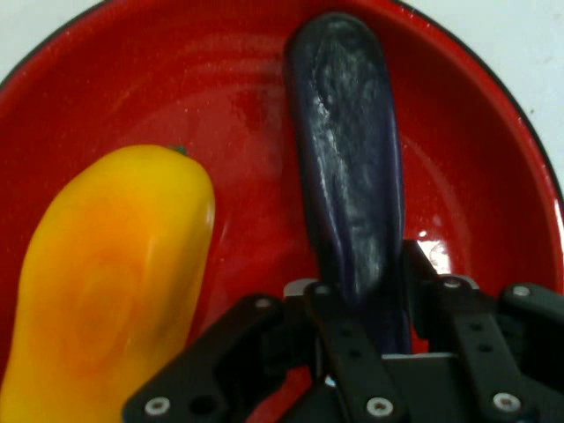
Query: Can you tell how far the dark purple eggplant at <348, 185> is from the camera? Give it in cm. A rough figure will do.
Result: 19 centimetres
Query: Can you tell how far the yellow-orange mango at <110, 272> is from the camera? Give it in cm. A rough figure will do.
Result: 21 centimetres
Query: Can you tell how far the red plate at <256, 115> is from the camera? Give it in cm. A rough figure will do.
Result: 25 centimetres
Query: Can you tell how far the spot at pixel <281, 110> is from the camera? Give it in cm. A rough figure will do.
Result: 25 centimetres
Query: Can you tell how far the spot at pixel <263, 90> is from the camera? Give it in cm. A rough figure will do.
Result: 25 centimetres
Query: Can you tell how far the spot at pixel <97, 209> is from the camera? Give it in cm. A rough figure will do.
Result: 21 centimetres
